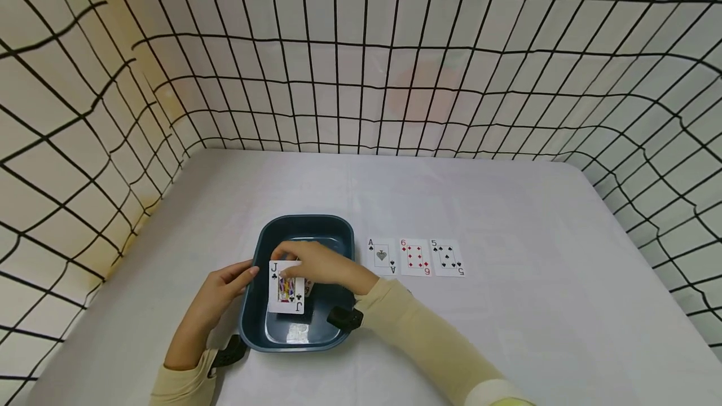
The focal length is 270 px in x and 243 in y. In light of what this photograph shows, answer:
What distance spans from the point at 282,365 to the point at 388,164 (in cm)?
51.8

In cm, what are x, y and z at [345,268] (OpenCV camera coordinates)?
(-1.2, 9.6, 36.5)

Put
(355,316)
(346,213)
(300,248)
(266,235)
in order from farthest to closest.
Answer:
1. (346,213)
2. (266,235)
3. (300,248)
4. (355,316)

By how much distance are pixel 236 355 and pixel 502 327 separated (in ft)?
1.340

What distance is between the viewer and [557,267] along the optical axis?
509mm

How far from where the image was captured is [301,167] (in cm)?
67.8

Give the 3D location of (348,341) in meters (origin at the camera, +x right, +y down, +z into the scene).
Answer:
(-0.010, 0.242, 0.433)

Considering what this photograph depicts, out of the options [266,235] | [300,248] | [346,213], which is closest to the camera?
[300,248]

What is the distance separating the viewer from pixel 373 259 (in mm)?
517

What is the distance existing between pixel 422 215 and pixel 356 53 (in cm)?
38.4

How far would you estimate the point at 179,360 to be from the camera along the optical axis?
335 mm

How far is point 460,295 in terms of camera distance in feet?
1.556

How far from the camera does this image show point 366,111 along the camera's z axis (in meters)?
0.621

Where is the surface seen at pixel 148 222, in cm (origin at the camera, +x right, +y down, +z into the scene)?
(-41.8, 4.0, 55.1)

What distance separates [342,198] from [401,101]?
0.271 metres

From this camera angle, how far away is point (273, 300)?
0.417 m

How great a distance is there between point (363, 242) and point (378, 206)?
0.108 meters

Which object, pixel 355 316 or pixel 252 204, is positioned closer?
pixel 355 316

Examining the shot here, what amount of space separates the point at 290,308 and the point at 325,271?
0.105 m

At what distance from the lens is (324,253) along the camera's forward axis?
38.1 centimetres

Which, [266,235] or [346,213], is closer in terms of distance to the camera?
[266,235]

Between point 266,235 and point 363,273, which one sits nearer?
point 363,273

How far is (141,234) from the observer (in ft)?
1.741
